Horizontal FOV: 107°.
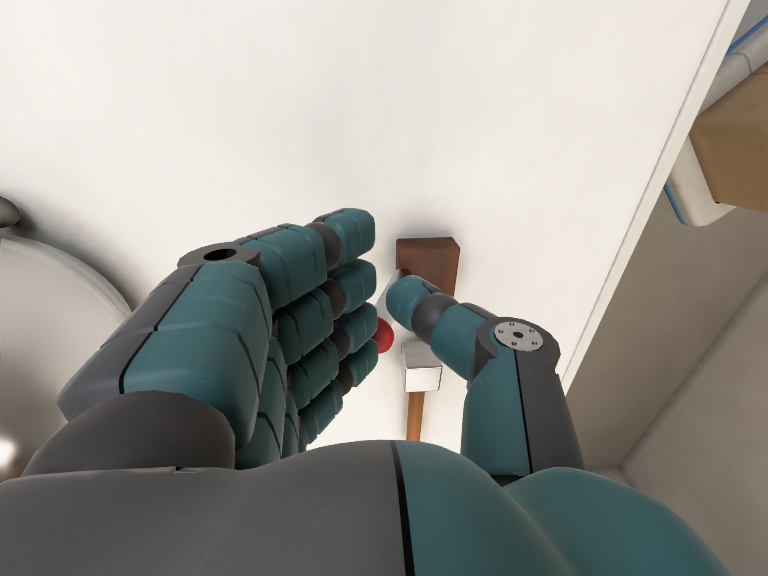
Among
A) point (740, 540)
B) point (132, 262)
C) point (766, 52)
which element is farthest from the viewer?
point (740, 540)

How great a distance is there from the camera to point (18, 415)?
20.2 centimetres

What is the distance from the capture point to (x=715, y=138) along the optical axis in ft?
1.398

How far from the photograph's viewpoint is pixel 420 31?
214mm

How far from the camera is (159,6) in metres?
0.199

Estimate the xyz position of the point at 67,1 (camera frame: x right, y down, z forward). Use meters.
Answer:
(-0.216, -0.196, 0.195)

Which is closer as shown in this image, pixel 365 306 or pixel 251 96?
pixel 365 306

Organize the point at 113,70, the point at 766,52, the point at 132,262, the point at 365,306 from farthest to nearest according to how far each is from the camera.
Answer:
the point at 766,52 > the point at 132,262 > the point at 113,70 > the point at 365,306

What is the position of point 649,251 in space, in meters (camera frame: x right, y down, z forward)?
(1.255, -0.173, 1.354)

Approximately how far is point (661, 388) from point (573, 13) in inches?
99.55

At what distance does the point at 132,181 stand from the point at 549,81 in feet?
1.205

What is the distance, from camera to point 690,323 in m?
1.605

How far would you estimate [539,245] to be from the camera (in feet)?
1.015

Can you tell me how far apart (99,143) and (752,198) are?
84.3 cm

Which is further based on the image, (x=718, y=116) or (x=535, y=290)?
(x=718, y=116)

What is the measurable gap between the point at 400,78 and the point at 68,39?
0.240 meters

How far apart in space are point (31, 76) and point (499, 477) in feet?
1.266

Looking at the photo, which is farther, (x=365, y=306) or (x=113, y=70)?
(x=113, y=70)

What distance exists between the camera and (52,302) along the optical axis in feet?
0.755

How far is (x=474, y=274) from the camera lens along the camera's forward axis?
32.3 cm

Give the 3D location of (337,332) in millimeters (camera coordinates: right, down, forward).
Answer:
(-25, 24, 152)

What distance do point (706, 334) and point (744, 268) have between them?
0.432 metres

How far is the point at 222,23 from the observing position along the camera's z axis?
0.674 feet
